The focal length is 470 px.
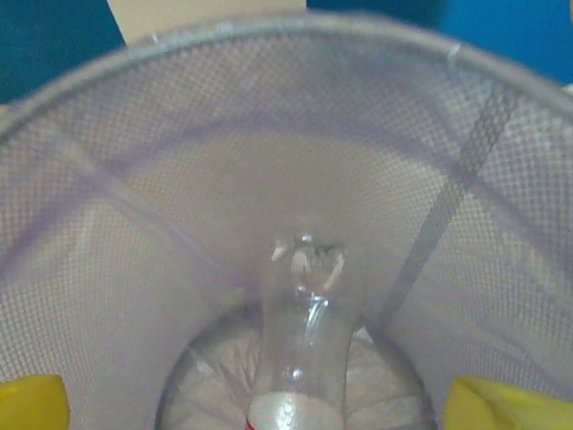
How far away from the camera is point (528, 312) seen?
205 millimetres

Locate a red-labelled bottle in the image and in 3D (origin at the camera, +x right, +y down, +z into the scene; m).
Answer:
(297, 422), at (0.006, 0.118, 0.262)

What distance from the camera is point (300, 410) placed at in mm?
264

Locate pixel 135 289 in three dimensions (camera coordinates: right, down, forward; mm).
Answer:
(-85, 42, 255)

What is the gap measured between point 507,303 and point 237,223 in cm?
13.8

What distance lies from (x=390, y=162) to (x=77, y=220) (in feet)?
0.47

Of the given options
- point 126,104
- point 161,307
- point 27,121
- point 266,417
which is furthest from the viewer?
point 161,307

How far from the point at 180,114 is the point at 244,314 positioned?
0.717 feet

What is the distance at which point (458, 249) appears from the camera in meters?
0.23

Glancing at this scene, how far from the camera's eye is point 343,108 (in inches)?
8.00

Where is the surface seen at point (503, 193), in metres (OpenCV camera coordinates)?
(0.085, -0.008, 0.189)

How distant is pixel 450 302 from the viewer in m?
0.26

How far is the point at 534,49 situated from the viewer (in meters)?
0.32

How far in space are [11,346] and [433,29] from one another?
296 mm

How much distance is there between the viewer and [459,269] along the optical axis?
237 millimetres

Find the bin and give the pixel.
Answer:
(110, 244)

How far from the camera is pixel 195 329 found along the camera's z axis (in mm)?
357

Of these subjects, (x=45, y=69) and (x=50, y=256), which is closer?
(x=50, y=256)

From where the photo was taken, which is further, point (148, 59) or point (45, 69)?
point (45, 69)
